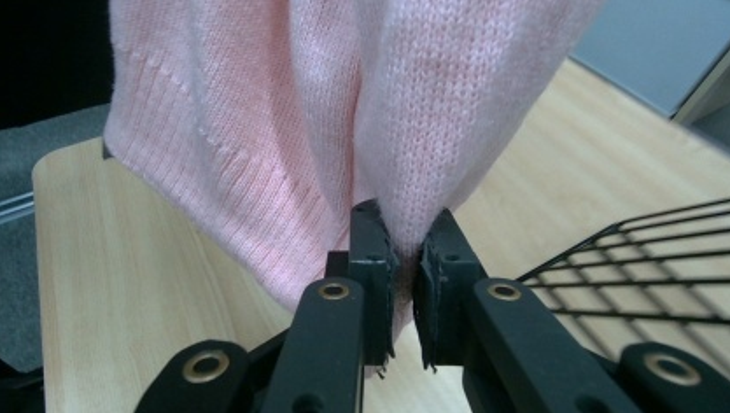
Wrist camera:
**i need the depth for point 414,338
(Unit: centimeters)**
Approx. 26.2 centimeters

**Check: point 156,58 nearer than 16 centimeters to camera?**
Yep

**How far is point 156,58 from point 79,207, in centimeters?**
Approx. 28.0 centimeters

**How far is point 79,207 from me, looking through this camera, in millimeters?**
Approx. 332 millimeters

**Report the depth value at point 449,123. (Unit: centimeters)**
Approx. 7.7 centimeters

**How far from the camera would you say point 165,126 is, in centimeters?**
Approx. 14.1 centimeters

